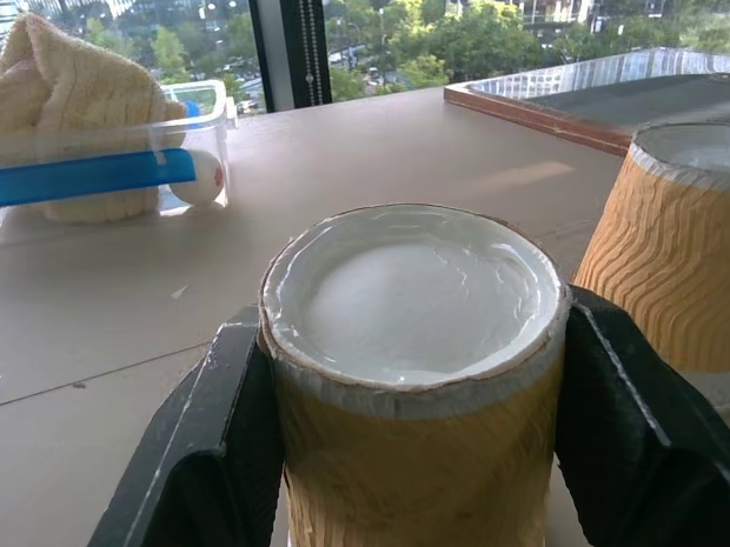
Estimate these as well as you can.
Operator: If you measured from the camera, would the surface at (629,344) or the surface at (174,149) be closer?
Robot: the surface at (629,344)
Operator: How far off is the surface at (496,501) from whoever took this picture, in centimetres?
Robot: roughly 7.2 cm
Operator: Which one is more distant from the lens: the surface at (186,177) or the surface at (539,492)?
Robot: the surface at (186,177)
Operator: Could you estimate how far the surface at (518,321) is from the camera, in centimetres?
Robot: roughly 7.4 cm
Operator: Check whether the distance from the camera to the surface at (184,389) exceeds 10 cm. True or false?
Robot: false
